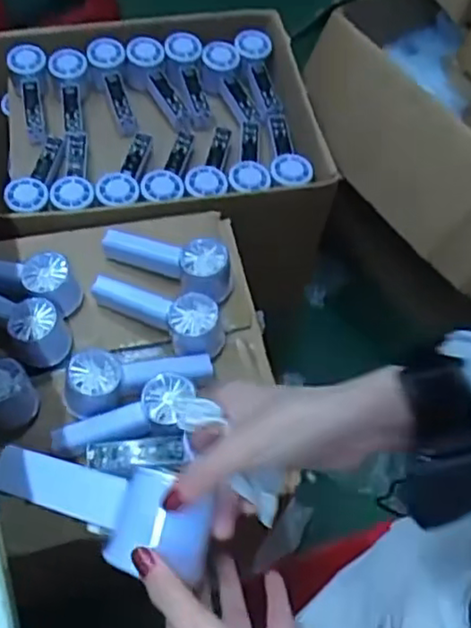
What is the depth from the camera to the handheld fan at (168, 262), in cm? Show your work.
Opposite edges: (103, 237), (232, 285)
Real span across the view ≈ 15.7 cm
Span in pixels = √((232 − 103)² + (285 − 237)²) = 138 px
Focal length ≈ 660 px
Depth = focal length × real span / span in pixels = 660 × 15.7 / 138 = 75.1 cm
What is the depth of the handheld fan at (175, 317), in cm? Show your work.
Opposite edges: (93, 298), (222, 322)
Real span across the view ≈ 14.3 cm
Span in pixels = √((222 − 93)² + (322 − 298)²) = 131 px
Depth = focal length × real span / span in pixels = 660 × 14.3 / 131 = 72.0 cm
